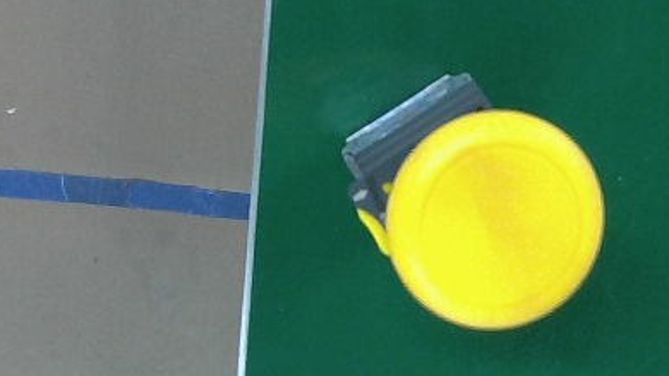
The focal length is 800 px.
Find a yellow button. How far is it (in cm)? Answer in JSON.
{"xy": [494, 206], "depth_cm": 15.6}
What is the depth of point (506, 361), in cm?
22.1
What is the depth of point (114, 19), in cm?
27.4
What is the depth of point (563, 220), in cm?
15.7
